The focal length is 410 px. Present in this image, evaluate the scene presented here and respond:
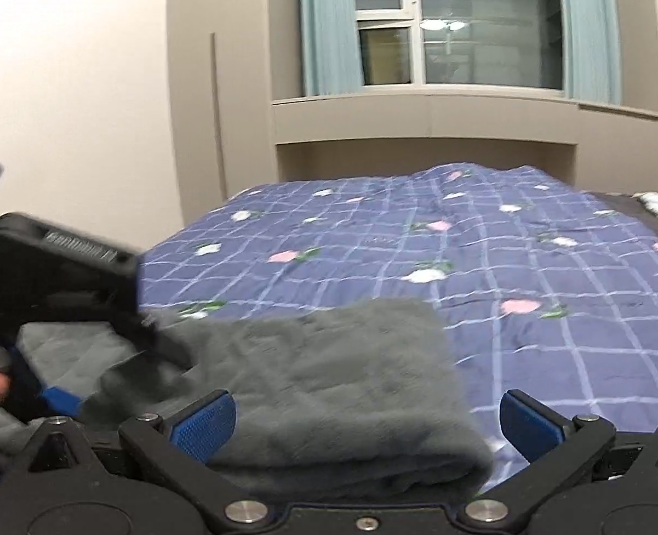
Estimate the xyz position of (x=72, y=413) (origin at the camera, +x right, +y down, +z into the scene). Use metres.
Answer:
(-0.172, 0.092, 0.220)

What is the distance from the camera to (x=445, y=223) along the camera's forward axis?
2.463 ft

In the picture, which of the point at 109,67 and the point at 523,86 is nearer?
the point at 109,67

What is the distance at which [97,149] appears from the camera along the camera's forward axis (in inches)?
56.04

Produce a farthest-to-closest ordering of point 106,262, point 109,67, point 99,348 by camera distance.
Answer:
point 109,67
point 99,348
point 106,262

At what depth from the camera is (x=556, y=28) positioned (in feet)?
6.530

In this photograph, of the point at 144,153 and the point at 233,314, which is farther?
the point at 144,153

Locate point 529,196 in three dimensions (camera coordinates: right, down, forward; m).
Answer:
(0.473, -0.176, 0.885)

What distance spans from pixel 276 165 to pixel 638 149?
1.711 m

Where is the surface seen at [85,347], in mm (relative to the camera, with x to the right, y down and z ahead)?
(-244, 74, 349)

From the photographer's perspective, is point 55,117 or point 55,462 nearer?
point 55,462

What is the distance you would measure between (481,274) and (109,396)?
0.419 meters

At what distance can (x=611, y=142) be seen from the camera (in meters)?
1.474

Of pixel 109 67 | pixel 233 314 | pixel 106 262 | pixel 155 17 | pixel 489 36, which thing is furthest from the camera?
pixel 489 36

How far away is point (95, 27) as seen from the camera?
1.275 metres

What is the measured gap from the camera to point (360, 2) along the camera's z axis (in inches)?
82.83

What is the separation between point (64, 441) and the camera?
0.072m

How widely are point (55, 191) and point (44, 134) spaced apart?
0.214 meters

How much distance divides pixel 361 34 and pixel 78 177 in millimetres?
1743

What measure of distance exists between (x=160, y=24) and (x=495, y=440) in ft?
7.197

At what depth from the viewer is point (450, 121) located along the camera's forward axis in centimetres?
163.7

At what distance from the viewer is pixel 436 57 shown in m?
2.198

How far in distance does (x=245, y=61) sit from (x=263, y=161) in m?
0.495
